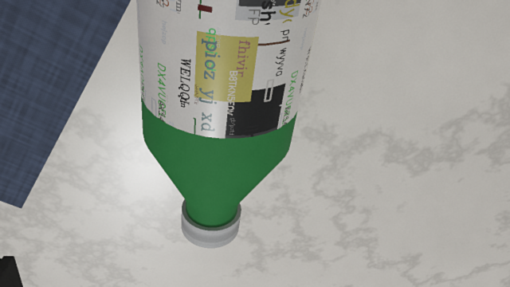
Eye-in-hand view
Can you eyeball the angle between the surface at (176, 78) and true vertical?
about 60°
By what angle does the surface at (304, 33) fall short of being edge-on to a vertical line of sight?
about 38°
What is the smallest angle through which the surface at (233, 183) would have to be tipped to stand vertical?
about 62°
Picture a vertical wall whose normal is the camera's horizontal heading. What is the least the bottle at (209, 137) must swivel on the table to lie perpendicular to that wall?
about 10°
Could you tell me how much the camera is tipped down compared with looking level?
about 52°
